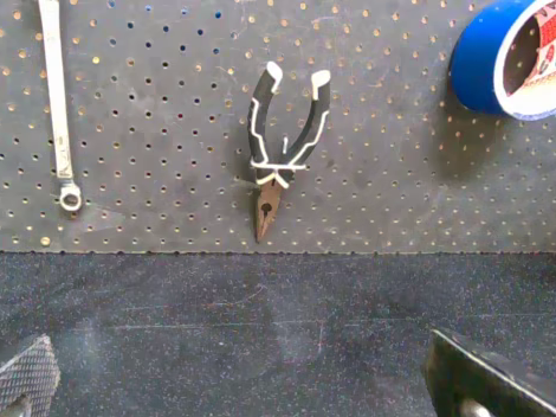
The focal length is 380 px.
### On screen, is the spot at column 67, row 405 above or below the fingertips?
below

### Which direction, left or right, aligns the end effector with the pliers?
right

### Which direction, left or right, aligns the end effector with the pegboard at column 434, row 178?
right

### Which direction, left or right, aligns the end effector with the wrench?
left

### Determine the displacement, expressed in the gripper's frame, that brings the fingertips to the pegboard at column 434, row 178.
right: 18.2 cm, down: 6.2 cm, forward: 29.4 cm

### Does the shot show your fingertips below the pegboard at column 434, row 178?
yes

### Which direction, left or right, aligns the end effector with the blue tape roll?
right

